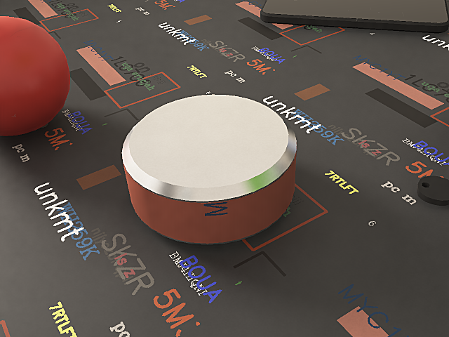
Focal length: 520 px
viewer distance to the can seen at column 210, row 168 (m) ... 0.230
camera range to the spot at column 85, row 109 (m) ... 0.341
range offset the spot at column 52, row 67 behind the spot at column 198, row 156 (m) ... 0.058
the spot at column 135, row 14 camera depth (m) ... 0.462
more distant of the spot at column 400, row 83 / the spot at column 142, row 149 ... spot at column 400, row 83
